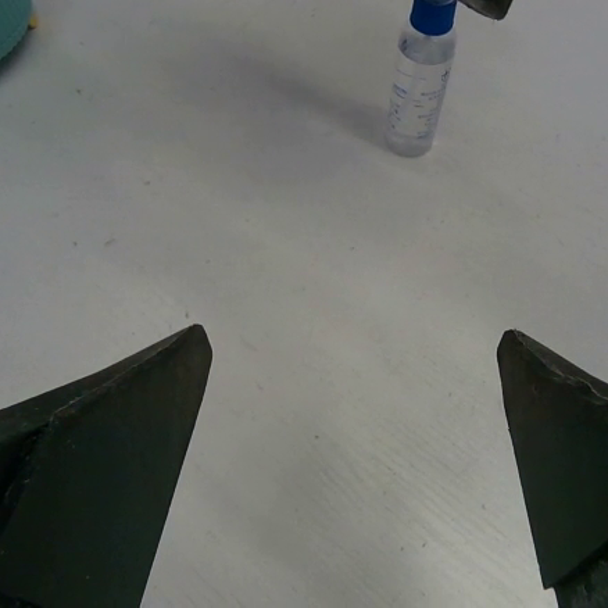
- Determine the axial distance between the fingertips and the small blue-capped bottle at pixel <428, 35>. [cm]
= 19
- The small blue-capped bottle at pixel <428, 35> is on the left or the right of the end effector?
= right
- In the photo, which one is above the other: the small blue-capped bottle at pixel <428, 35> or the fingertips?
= the small blue-capped bottle at pixel <428, 35>
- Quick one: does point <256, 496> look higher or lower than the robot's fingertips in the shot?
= lower
